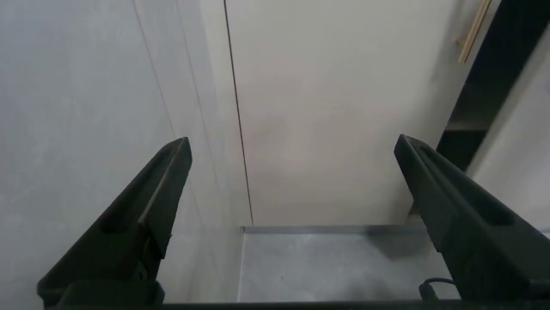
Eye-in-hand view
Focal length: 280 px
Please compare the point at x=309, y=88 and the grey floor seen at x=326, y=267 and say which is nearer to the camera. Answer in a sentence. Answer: Weighing the point at x=309, y=88 against the grey floor seen at x=326, y=267 for camera distance, the nearer is the point at x=309, y=88.
